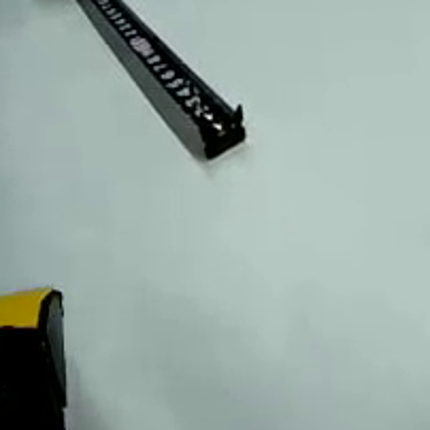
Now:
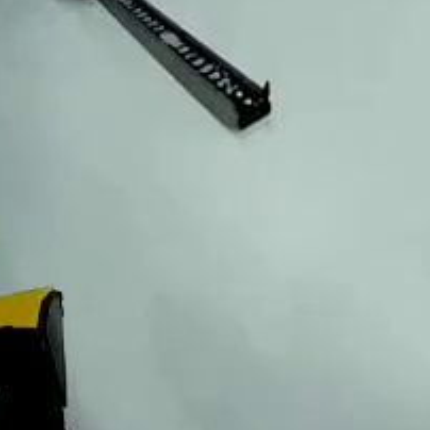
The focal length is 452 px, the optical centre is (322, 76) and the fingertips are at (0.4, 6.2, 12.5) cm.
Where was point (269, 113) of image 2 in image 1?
[243, 140]
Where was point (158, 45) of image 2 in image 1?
[128, 53]
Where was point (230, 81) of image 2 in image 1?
[200, 101]
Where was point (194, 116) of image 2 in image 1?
[161, 140]
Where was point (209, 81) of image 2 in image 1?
[177, 100]
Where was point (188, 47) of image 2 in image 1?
[158, 57]
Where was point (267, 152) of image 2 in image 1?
[241, 181]
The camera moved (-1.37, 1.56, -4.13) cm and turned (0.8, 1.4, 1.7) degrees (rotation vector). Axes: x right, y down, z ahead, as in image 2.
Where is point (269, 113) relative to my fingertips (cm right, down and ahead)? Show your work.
Same point in image 1: (243, 140)
Lens distortion: small
With the camera's turn undone = (243, 140) rotated by (-0.8, -1.4, -1.7) degrees = (233, 149)
Shift in x = 233 - 269 = -36 px
Pixels from centre = 233 - 322 = -89 px
Depth = (focal length · move right - pixels from centre · move ahead) / shift = (452 · (-1.37) - (-89) · (-4.13)) / (-36) = (-619.24 - 367.57) / (-36) = -986.81 / (-36) = 27.4 cm
Right of the camera = (x - centre x) · depth / focal length = (269 - 322) · 27.4 / 452 = -3.2 cm
Down from the camera = (y - centre y) · depth / focal length = (113 - 76) · 27.4 / 452 = 2.2 cm
From the fingertips = (right, down, depth) - fingertips = (-3.2, 2.2, 27.4) - (0.4, 6.2, 12.5) = (-3.6, -4.0, 14.9) cm
Between the fingers? no
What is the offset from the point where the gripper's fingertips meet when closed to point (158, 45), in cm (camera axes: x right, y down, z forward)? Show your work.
Same point in image 1: (128, 53)
Lens distortion: too large to triangulate
Depth ≈ 31.1 cm
Right of the camera ≈ -11.8 cm
Down from the camera ≈ -2.2 cm
From the fingertips = (right, down, depth) - fingertips = (-11.8, -2.2, 31.1) - (0.4, 6.2, 12.5) = (-12.2, -8.4, 18.6) cm
Between the fingers? no
